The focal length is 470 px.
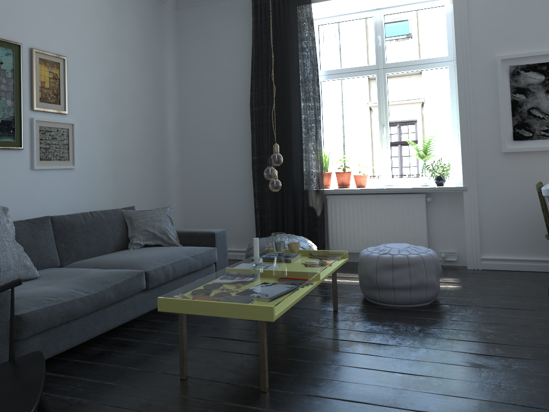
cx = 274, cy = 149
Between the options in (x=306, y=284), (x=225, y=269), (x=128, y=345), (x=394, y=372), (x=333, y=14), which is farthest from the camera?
(x=225, y=269)

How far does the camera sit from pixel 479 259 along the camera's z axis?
14.3 feet

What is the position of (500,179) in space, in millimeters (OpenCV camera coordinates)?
(2081, 279, 4348)

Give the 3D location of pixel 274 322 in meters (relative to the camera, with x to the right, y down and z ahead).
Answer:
(0.00, 1.12, 3.08)

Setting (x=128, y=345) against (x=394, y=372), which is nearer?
(x=394, y=372)

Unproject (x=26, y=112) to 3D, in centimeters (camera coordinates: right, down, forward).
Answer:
(-193, -29, 368)

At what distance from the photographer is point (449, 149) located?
4978mm

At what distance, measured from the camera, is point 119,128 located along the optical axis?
4.67 metres

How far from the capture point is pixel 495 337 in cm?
266

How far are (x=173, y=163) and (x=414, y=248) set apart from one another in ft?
9.97

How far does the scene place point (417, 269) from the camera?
329 centimetres

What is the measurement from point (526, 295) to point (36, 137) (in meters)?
3.92

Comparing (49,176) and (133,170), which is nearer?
(49,176)

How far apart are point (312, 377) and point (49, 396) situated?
47.6 inches

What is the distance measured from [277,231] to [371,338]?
7.74 ft

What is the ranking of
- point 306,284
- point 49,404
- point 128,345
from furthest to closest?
point 128,345 → point 306,284 → point 49,404

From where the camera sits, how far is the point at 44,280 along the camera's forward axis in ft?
9.24

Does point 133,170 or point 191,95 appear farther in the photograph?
point 191,95

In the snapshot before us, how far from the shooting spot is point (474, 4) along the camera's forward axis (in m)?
4.47

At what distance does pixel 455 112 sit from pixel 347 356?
3.25 m

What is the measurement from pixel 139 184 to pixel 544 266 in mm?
3916

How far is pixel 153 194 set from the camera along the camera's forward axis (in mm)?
5118

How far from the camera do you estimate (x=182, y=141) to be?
18.5ft
